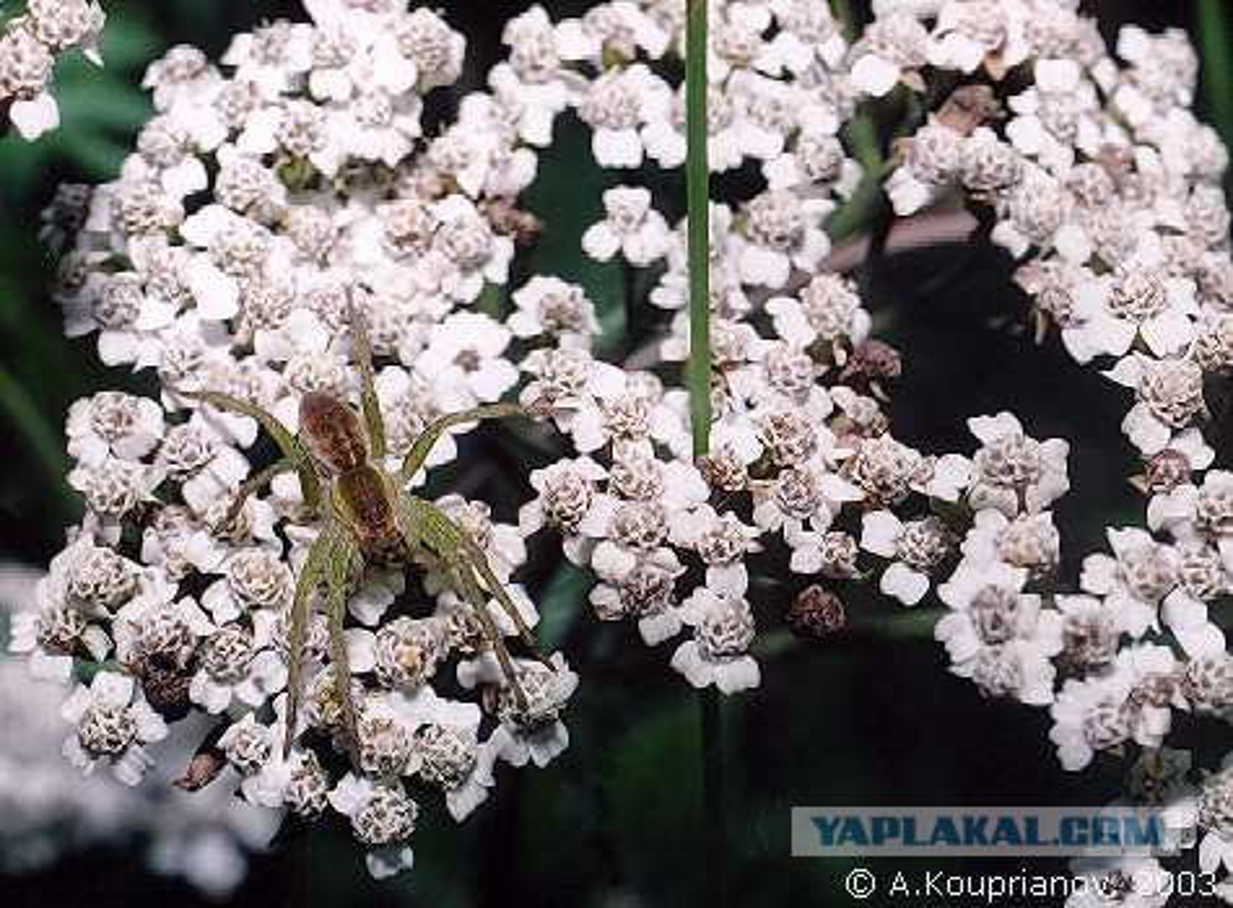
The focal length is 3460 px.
The spider is roughly 1.8 centimeters across.
The distance between the lens and the spider is 19.3 centimeters.
